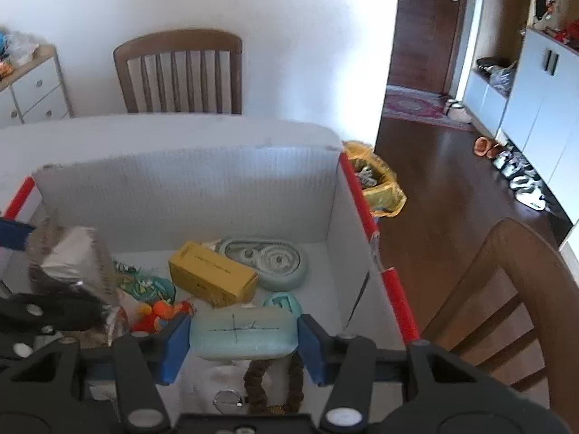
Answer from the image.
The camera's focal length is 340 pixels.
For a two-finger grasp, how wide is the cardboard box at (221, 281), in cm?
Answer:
The cardboard box at (221, 281): about 4.0 cm.
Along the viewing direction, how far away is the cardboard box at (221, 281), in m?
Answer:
It's about 0.264 m away.
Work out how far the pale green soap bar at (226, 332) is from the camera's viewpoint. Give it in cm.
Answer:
Roughly 13.5 cm from the viewpoint.
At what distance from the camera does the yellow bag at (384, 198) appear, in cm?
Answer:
The yellow bag at (384, 198) sits about 118.1 cm away.
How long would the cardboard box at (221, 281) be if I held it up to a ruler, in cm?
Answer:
About 7.6 cm, I think.
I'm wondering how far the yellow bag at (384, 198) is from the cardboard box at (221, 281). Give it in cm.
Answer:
I'd say 108.2 cm.
